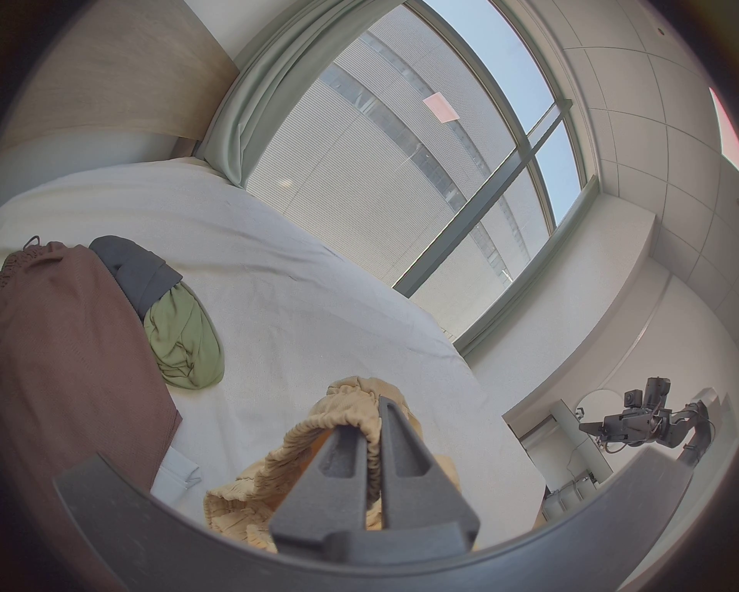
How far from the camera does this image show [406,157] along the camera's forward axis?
1.106 meters

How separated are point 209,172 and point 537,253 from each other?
263.4cm

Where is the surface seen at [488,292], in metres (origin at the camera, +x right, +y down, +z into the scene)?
(1.223, -0.040, 1.861)

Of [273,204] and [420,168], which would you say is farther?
[420,168]

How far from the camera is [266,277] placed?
0.454 meters

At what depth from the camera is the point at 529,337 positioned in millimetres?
1598

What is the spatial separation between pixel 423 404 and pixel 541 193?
2.189 metres

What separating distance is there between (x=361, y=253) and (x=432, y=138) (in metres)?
0.922

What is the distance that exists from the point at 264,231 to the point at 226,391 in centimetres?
58.4

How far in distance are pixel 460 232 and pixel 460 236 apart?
29 mm

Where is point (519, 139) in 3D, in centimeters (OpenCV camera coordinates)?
(124.4, -129.7, 112.4)

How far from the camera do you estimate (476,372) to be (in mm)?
1838

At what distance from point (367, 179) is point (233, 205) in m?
0.810

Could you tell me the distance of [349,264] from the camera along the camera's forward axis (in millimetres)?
1125

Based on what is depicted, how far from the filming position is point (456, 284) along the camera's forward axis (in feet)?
5.520

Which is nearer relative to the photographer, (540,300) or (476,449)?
(476,449)

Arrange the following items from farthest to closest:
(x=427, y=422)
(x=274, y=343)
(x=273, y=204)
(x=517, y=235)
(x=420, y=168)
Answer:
(x=517, y=235)
(x=420, y=168)
(x=273, y=204)
(x=427, y=422)
(x=274, y=343)

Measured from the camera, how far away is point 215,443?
0.501ft

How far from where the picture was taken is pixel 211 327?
23.5 cm

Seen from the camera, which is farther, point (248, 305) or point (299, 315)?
point (299, 315)

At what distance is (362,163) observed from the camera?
106.5 cm

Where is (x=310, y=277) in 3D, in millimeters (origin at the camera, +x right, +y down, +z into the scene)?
(-190, -61, 629)

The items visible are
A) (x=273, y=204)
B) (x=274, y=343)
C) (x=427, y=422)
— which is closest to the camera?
(x=274, y=343)
